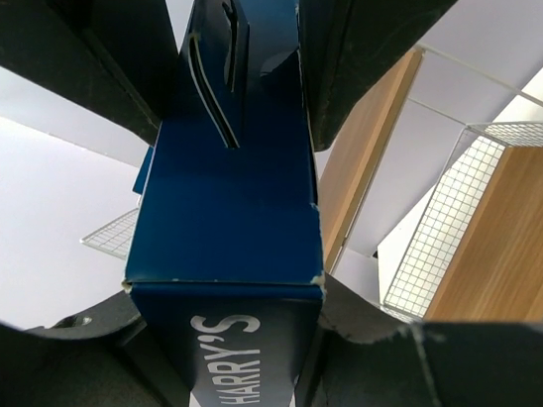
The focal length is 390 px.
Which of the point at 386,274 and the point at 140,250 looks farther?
the point at 386,274

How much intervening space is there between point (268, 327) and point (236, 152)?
0.034 metres

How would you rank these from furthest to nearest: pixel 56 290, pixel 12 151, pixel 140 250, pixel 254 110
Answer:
pixel 12 151 → pixel 56 290 → pixel 254 110 → pixel 140 250

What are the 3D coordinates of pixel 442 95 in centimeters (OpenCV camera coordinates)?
(28.2, -17.8, 64.5)

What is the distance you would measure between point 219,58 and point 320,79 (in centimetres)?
2.2

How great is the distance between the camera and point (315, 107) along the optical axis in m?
0.088

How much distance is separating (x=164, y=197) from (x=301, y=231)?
0.026 m

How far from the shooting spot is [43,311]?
1.915ft

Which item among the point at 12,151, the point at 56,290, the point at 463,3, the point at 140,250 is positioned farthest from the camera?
the point at 12,151

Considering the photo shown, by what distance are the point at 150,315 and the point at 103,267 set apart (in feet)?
2.180

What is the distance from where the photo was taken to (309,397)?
77mm

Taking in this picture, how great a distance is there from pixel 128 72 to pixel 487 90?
27.05 inches

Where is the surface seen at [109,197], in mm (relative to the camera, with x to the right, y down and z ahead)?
(-326, -12, 772)

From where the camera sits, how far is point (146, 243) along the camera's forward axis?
66mm

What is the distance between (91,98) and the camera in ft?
0.245

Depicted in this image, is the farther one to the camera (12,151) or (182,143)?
(12,151)

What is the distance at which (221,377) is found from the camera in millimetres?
96

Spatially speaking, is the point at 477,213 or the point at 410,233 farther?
the point at 410,233

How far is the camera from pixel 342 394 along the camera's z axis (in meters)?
0.061

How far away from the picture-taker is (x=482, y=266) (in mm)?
523

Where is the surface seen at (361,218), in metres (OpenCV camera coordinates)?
(0.195, 0.032, 0.854)

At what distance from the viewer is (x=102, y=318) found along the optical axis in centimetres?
7.3

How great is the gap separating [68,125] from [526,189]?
0.819 metres
